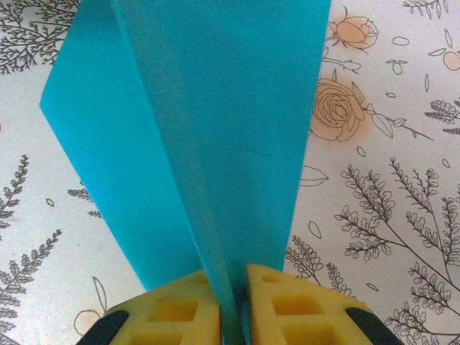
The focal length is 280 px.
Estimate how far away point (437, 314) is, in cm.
10.3
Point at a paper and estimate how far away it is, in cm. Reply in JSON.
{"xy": [215, 108], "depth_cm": 10.2}
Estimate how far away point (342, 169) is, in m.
0.109
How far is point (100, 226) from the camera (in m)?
0.094
